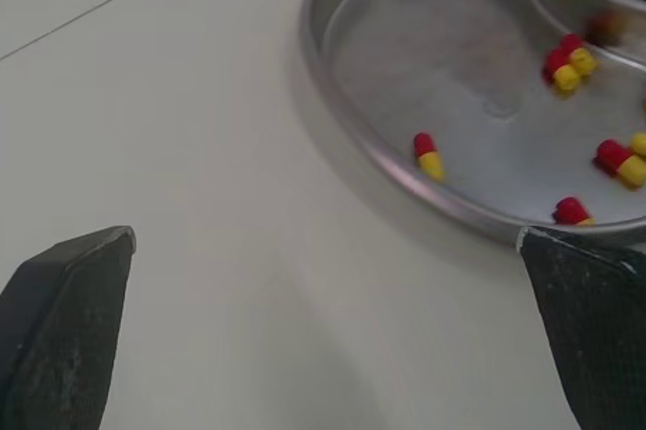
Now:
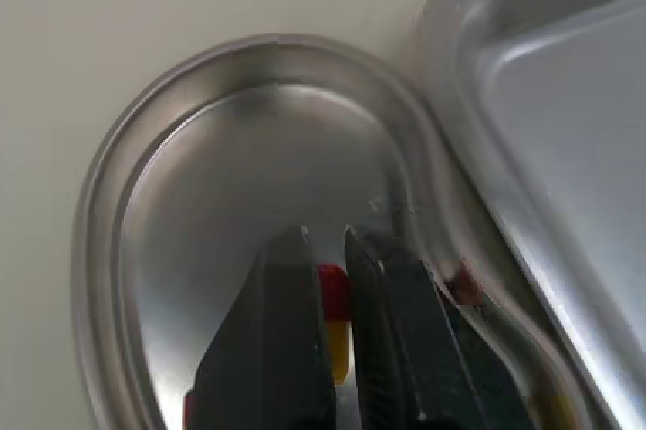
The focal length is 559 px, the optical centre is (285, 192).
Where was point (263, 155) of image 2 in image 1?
[407, 5]
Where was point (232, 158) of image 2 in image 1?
[384, 12]
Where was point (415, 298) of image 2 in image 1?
on the gripper
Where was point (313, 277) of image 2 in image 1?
on the gripper
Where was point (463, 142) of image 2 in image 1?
out of view
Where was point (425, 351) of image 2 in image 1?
on the gripper
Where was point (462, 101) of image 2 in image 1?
out of view
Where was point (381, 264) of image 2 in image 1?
on the gripper
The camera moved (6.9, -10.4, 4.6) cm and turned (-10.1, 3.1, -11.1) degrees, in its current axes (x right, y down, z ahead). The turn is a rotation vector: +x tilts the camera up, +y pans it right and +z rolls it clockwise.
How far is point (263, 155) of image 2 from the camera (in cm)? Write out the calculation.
In image 1: (407, 5)
Lens distortion: small
Without the rotation = (407, 5) rotated by (10.1, -3.1, 11.1) degrees = (429, -82)
Parallax in y = -82 - 155 = -237 px
Pixels from centre = -82 - 192 = -274 px
Depth = (focal length * move down - pixels from centre * move ahead) / parallax = (559 * (-10.4) - (-274) * 4.6) / (-237) = (-5813.6 - (-1260.4)) / (-237) = -4553.2 / (-237) = 19.2 cm
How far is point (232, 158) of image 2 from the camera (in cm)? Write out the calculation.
In image 1: (384, 12)
Lens distortion: small
Without the rotation = (384, 12) rotated by (10.1, -3.1, 11.1) degrees = (404, -80)
Parallax in y = -80 - 158 = -238 px
Pixels from centre = -80 - 192 = -272 px
Depth = (focal length * move down - pixels from centre * move ahead) / parallax = (559 * (-10.4) - (-272) * 4.6) / (-238) = (-5813.6 - (-1251.2)) / (-238) = -4562.4 / (-238) = 19.2 cm
